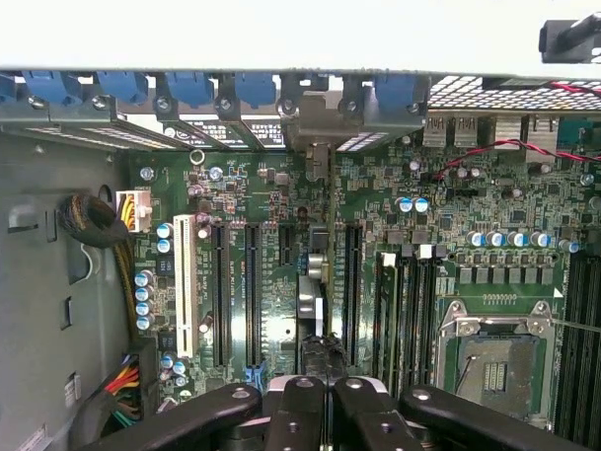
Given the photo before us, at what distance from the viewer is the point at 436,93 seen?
16.8 centimetres

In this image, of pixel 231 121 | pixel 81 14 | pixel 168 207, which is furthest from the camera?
pixel 168 207

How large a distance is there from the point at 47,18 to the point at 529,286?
27.0 centimetres

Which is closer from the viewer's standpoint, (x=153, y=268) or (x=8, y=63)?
(x=8, y=63)

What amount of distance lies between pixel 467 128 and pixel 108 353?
0.242 m

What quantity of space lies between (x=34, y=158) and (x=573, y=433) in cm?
34.9

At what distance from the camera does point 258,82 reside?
114 millimetres

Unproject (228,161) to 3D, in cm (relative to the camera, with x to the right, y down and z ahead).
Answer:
(-4.3, -3.9, 23.5)

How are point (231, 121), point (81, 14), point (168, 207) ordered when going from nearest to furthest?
point (81, 14)
point (231, 121)
point (168, 207)

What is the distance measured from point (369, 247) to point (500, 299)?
0.092 m

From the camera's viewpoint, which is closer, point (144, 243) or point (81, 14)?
point (81, 14)

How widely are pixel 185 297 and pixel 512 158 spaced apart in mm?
216

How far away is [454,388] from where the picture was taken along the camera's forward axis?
249 mm

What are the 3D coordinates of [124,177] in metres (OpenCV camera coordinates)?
(-0.109, -0.030, 0.240)

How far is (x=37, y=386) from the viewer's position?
0.533 feet

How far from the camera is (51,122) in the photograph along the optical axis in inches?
5.06

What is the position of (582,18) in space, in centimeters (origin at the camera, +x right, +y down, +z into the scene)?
(6.3, -4.6, 8.7)

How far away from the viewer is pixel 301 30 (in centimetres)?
8.5

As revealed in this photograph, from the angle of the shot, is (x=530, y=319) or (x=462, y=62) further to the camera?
(x=530, y=319)

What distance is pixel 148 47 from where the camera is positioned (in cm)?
8.4

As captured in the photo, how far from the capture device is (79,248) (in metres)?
0.194

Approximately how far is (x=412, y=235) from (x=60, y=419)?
0.208m

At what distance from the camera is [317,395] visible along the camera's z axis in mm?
102
